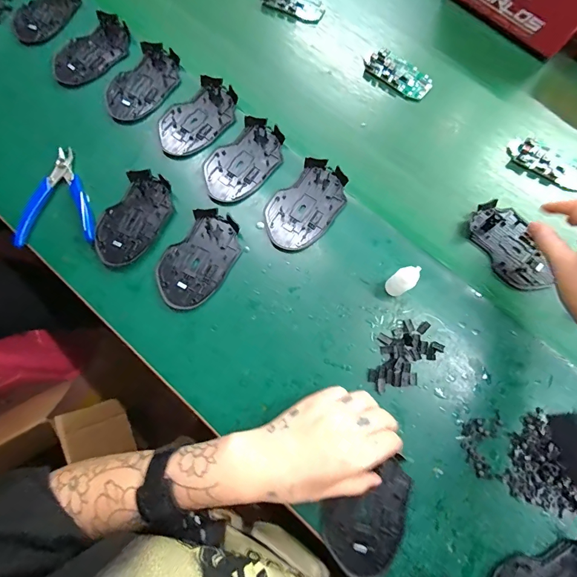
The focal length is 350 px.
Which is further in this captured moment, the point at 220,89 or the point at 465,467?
the point at 220,89

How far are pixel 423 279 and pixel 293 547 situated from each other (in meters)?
0.33

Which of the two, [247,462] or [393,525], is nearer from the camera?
[247,462]

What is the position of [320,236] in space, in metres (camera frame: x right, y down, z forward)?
(0.038, -0.061, 0.401)

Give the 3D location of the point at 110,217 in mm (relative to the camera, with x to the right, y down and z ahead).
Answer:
(-210, -85, 409)

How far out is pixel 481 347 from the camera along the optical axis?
373 millimetres

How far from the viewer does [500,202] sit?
41.6 cm

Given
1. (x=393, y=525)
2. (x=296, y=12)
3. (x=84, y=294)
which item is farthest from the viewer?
(x=296, y=12)

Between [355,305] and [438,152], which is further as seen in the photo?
[438,152]

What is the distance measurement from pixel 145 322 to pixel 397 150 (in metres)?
0.38

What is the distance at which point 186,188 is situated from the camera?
414 millimetres

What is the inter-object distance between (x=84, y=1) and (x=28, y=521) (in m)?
0.63

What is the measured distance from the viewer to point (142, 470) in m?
0.32

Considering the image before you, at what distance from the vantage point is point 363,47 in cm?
48.0

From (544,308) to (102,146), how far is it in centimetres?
56.0

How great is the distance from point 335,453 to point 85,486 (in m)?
0.22

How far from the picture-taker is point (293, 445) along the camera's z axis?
0.30 metres

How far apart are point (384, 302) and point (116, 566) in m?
0.32

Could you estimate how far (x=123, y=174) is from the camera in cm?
41.3

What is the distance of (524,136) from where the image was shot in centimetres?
43.6

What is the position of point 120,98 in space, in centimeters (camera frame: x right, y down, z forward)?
(-21.9, -24.7, 44.7)

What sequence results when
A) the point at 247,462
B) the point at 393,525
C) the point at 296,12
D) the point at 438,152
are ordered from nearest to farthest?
the point at 247,462, the point at 393,525, the point at 438,152, the point at 296,12

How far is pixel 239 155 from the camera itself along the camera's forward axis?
16.80 inches
